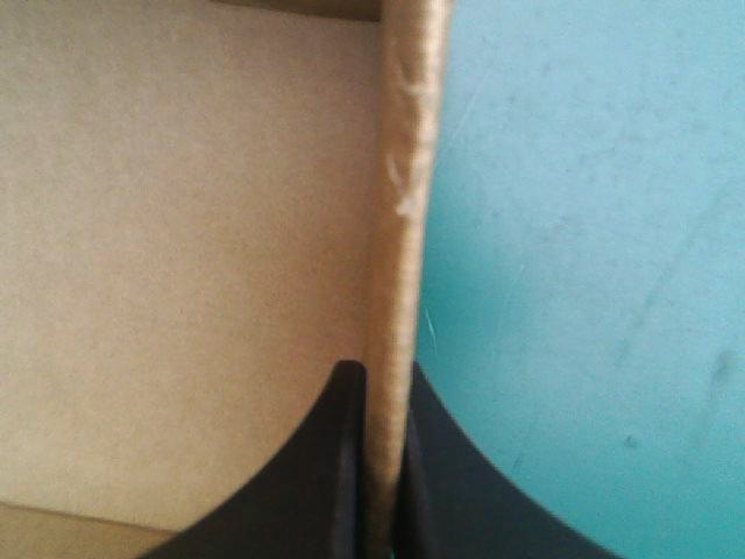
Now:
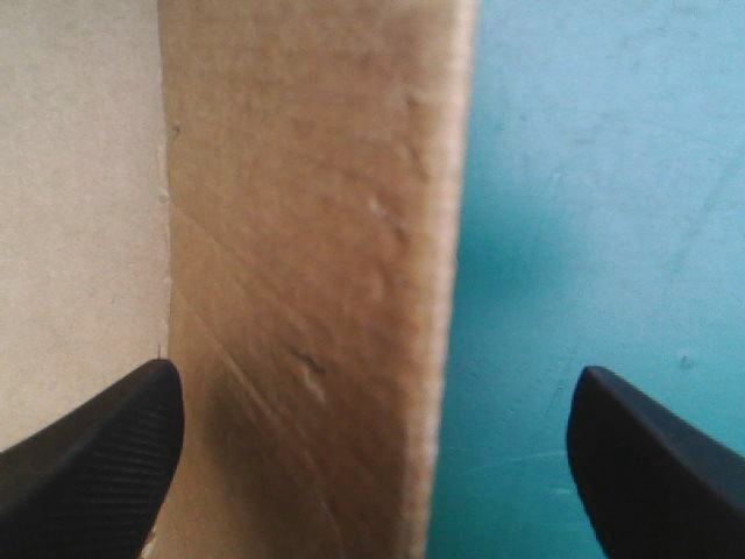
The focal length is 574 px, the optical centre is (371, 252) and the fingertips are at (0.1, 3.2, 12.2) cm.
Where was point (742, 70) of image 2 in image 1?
[677, 189]
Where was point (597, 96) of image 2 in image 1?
[558, 202]
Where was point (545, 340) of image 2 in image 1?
[508, 414]
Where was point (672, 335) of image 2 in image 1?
[618, 416]
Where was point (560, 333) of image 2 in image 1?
[522, 408]
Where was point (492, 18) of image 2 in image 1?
[474, 131]
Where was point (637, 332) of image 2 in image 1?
[588, 411]
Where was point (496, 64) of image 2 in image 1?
[475, 169]
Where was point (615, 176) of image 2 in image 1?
[571, 270]
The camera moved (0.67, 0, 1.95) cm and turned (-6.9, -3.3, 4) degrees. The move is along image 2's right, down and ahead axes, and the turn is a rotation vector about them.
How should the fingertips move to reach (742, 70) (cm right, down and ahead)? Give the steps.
Match in image 1: (677, 189)
Lens distortion: small
Corrected for the turn = (677, 189) rotated by (6.9, 3.3, -4) degrees = (721, 91)
Parallax in x = 721 - 742 = -21 px
Pixels from centre = 721 - 371 = 350 px
Depth = (focal length * move right - pixels from centre * move ahead) / parallax = (574 * 0.67 - 350 * 1.95) / (-21) = (384.58 - 682.5) / (-21) = -297.92 / (-21) = 14.2 cm
Right of the camera = (x - centre x) * depth / focal length = (742 - 371) * 14.2 / 574 = 9.2 cm
Down from the camera = (y - centre y) * depth / focal length = (70 - 252) * 14.2 / 574 = -4.5 cm
From the fingertips = (right, down, depth) - fingertips = (9.2, -4.5, 14.2) - (0.1, 3.2, 12.2) = (9.1, -7.7, 2.0) cm
Between the fingers? no
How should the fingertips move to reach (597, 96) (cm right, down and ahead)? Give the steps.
Match in image 1: (558, 202)
Lens distortion: small, but the shift is too small to rely on once the turn is undone
Depth ≈ 15.4 cm
Right of the camera = (x - centre x) * depth / focal length = (597 - 371) * 15.4 / 574 = 6.1 cm
Down from the camera = (y - centre y) * depth / focal length = (96 - 252) * 15.4 / 574 = -4.2 cm
From the fingertips = (right, down, depth) - fingertips = (6.1, -4.2, 15.4) - (0.1, 3.2, 12.2) = (6.0, -7.4, 3.2) cm
Between the fingers? no
